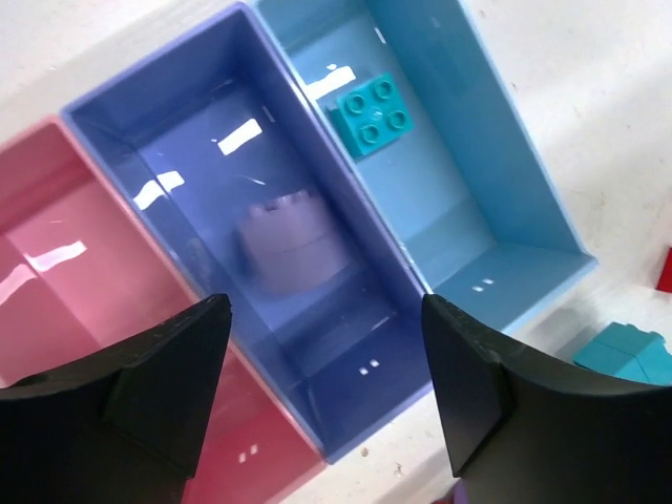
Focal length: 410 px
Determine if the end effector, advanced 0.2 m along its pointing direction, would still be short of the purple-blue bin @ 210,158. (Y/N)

N

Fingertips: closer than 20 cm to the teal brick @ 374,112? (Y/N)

Y

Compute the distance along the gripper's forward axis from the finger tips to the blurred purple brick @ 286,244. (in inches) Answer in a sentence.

Looking down the gripper's axis, the fingertips are behind the blurred purple brick @ 286,244 by 2.1 in.

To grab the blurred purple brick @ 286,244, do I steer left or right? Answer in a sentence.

The blurred purple brick @ 286,244 is positioned to the gripper's left.

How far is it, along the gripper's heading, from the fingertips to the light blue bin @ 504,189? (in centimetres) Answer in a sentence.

The forward offset of the light blue bin @ 504,189 from the gripper's fingertips along the gripper's axis is 7.7 cm.

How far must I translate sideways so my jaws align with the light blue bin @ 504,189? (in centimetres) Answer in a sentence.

The TCP must translate sideways to align with the light blue bin @ 504,189, by 9.0 cm right.

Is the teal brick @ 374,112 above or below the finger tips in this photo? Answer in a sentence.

In the photo, the teal brick @ 374,112 is above the finger tips.

